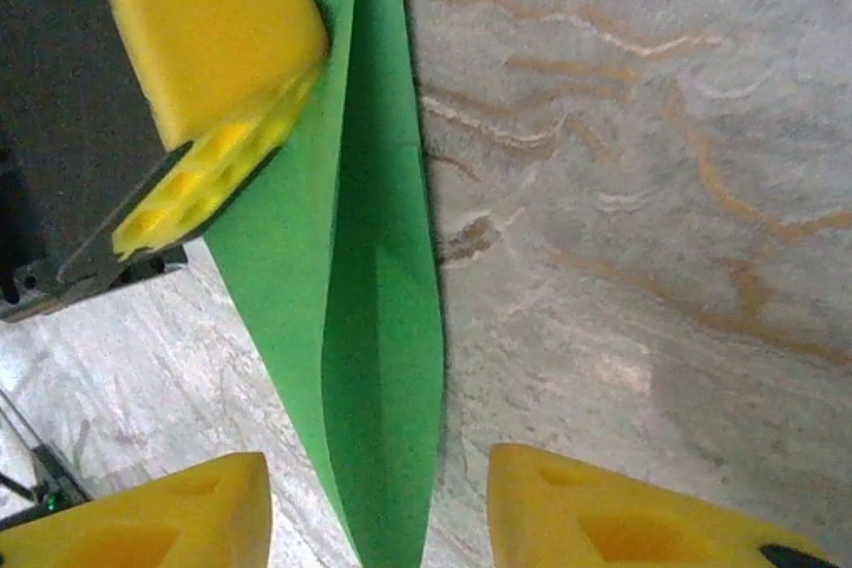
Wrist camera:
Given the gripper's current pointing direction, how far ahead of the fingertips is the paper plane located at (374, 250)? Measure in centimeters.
Estimated 5.6 cm.
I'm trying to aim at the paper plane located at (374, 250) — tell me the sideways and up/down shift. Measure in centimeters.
The move is 0.0 cm left and 0.8 cm up.
